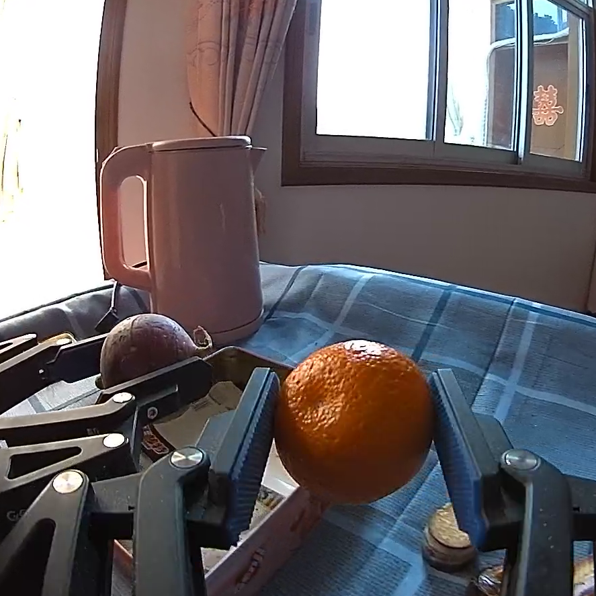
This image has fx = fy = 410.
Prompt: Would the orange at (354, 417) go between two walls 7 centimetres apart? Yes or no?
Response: yes

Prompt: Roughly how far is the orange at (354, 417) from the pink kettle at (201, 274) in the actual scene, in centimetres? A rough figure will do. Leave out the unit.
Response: 38

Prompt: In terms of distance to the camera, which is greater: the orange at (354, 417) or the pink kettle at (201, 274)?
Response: pink kettle

